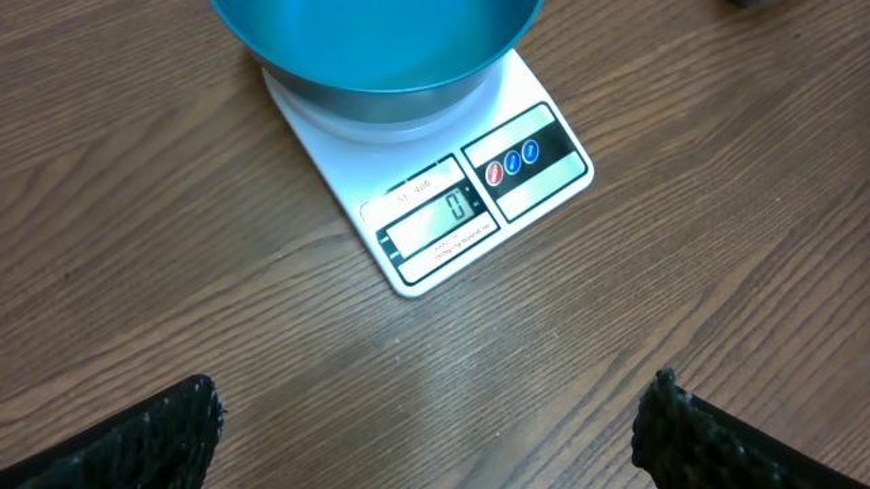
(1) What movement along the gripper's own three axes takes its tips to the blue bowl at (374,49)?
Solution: Left 1.4 inches, up 2.4 inches, forward 8.5 inches.
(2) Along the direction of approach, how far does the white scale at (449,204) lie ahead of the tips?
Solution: 7.0 inches.
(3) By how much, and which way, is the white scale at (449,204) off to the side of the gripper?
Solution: Right 0.3 inches.
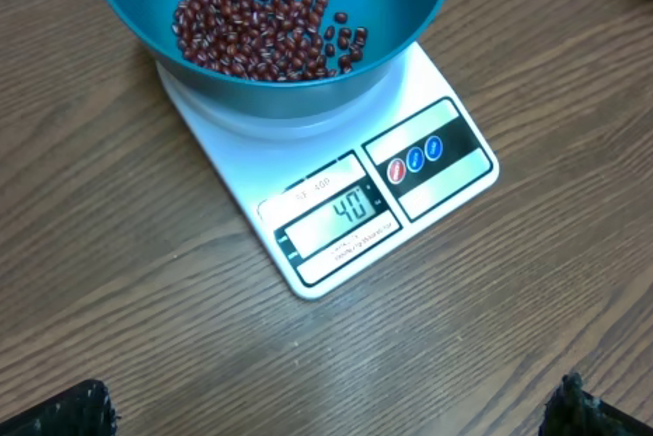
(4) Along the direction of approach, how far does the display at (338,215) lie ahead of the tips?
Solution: 6.9 inches.
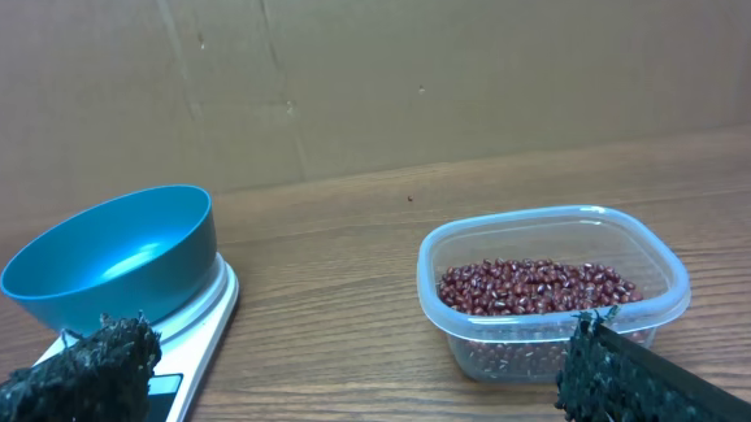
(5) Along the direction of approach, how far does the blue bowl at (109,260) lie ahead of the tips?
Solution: 10.8 inches.
